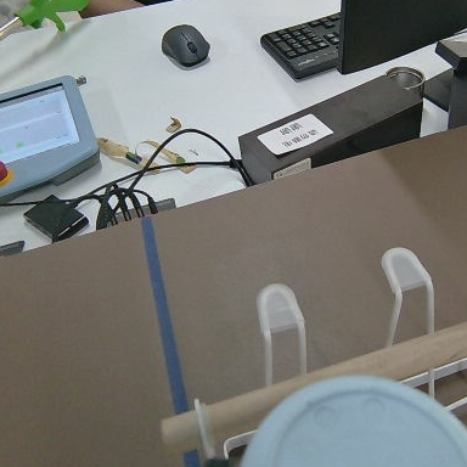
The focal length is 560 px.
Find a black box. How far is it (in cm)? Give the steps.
Pixel: (375, 116)
Edges: (241, 152), (421, 100)
Apparent size = √((421 − 241)² + (152 − 100)²) = 187 px
Physical size ≈ 23.7 cm
Distance = focal length × physical size ÷ apparent size = 560 × 23.7 ÷ 187 = 71.0 cm
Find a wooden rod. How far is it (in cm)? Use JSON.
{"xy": [240, 414], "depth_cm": 21.3}
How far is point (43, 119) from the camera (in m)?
0.792
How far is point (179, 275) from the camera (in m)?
0.485
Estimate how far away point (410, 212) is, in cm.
52.5
